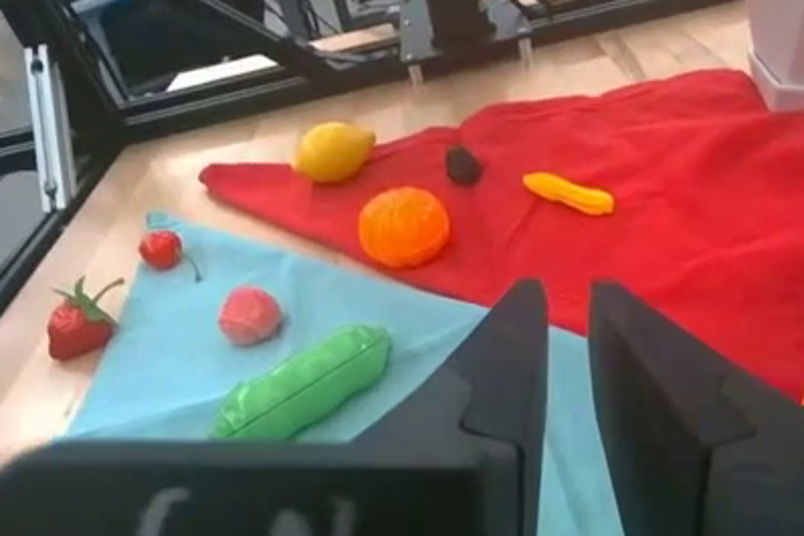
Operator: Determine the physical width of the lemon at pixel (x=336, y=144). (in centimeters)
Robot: around 4.7 cm
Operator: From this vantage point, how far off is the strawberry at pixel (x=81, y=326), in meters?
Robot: around 0.372 m
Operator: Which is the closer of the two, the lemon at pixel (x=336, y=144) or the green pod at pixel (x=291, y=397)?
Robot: the green pod
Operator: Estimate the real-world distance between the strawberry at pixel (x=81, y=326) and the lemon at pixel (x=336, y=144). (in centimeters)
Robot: around 19.4 cm
